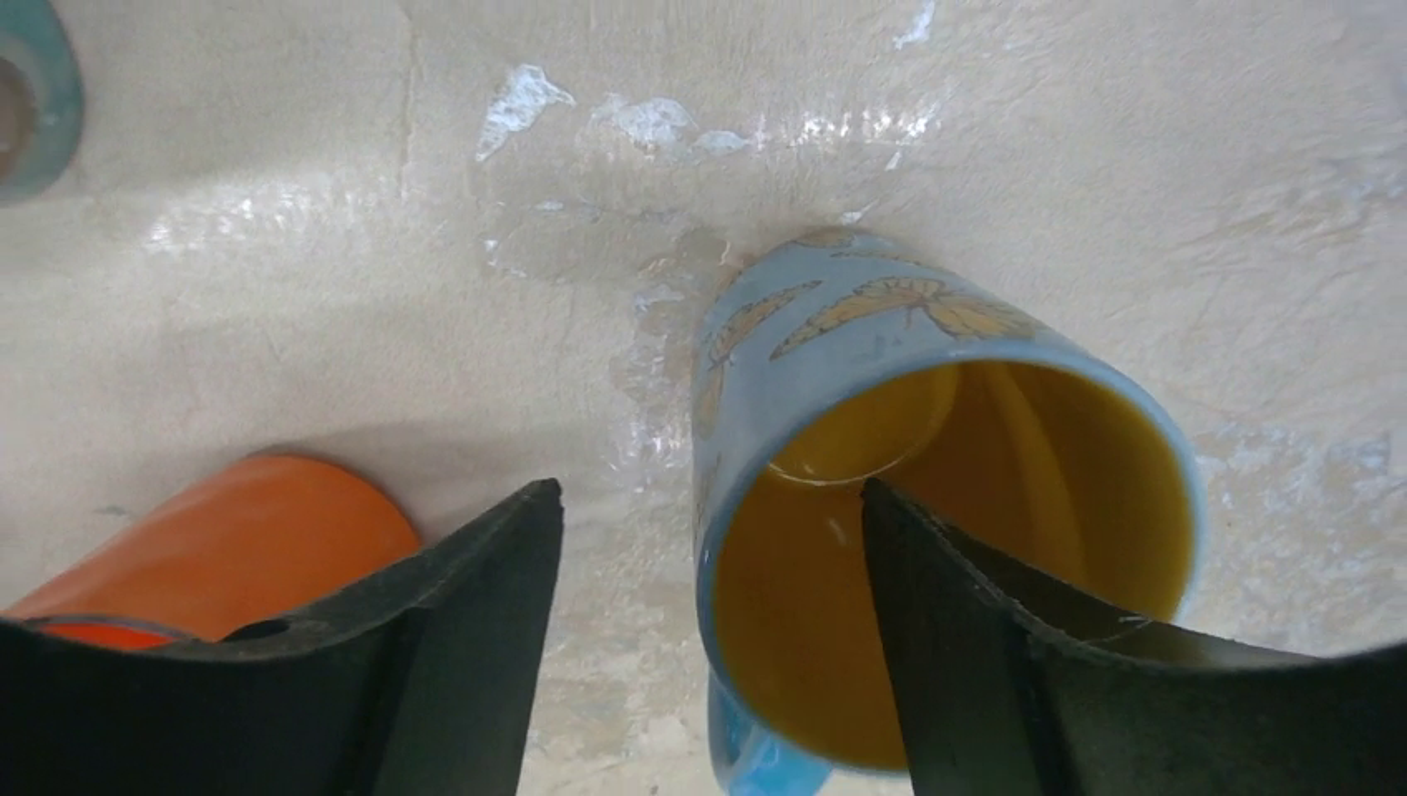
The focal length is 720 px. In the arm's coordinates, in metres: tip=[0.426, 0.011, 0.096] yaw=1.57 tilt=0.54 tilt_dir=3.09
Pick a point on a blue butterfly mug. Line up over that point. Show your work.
Blue butterfly mug: pixel (830, 315)
Where the gripper would land: (707, 535)
Offset right in the image ≈ 0.022 m
Offset up in the image ≈ 0.046 m
Image right, in the arm's axes = (cos(yaw), sin(yaw)) = (cos(1.57), sin(1.57)) = (0.001, 1.000)
Image up, in the arm's axes = (-sin(yaw), cos(yaw)) = (-1.000, 0.001)
Move = offset right * image right + offset up * image up = 0.022 * (0.001, 1.000) + 0.046 * (-1.000, 0.001) = (-0.046, 0.022) m
Target = tip + move = (0.426, 0.011) + (-0.046, 0.022) = (0.380, 0.033) m
Length of the move = sqrt((-0.046)^2 + 0.022^2) = 0.051 m
Already lined up (within 0.02 m)? 0.051 >= 0.02, so no
